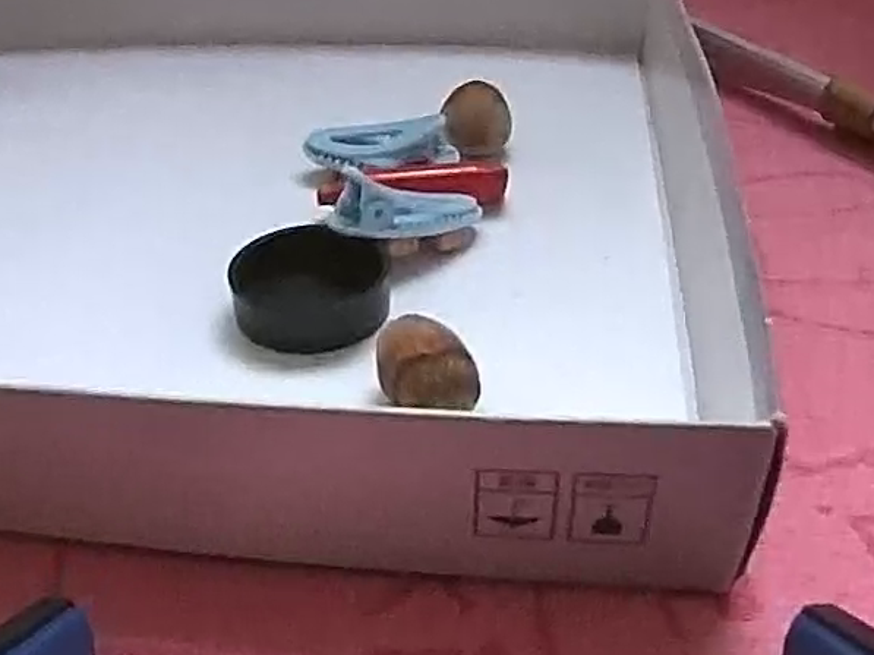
Which way should the shallow white cardboard tray at [111, 493] be pushed to move it toward the middle of the photo, right or left?
A. left
B. right
Answer: B.
Would turning the camera left reduce the error in centring the shallow white cardboard tray at [111, 493]?
A. no
B. yes
Answer: B.
If you convert top-origin pixel y to y-up coordinates using y' = height - y, which has the smaller y', the black cap at [311, 286] or the red clip at [425, 179]?
A. the black cap
B. the red clip
Answer: A.
